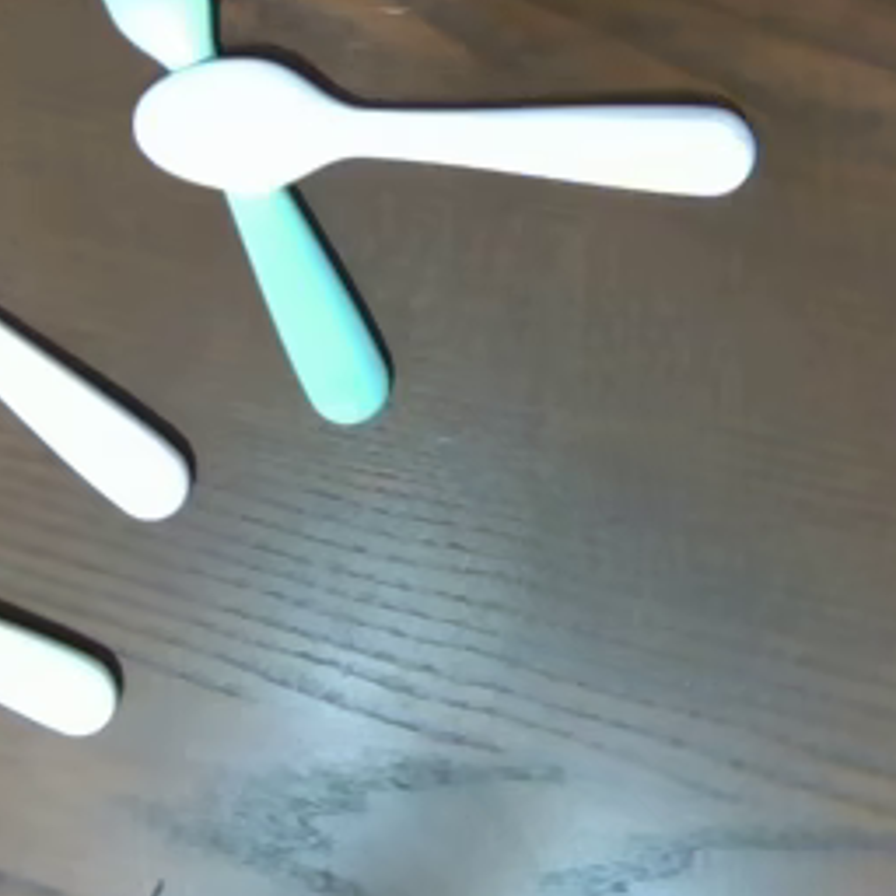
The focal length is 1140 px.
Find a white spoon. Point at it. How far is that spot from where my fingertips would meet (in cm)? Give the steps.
Where the fingertips would meet: at (465, 765), depth: about 9.5 cm
White spoon: at (236, 120), depth: about 29.4 cm
Ahead = object depth - fingertip depth = 29.4 - 9.5 = 19.9 cm
Right of the fingertips: about -6.1 cm
Down from the fingertips: about -9.6 cm
Straight-line distance = sqrt(ahead^2 + right^2 + down^2) = sqrt(19.9^2 + (-6.1)^2 + (-9.6)^2) = 22.9 cm
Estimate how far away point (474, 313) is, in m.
0.301
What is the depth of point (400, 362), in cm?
30.3
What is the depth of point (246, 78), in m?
0.292
